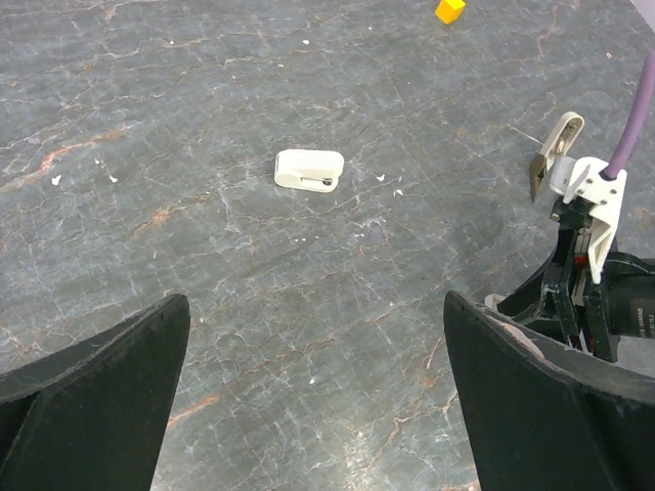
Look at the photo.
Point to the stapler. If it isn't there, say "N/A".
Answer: (x=309, y=171)
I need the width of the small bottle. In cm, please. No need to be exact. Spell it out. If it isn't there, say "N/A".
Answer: N/A
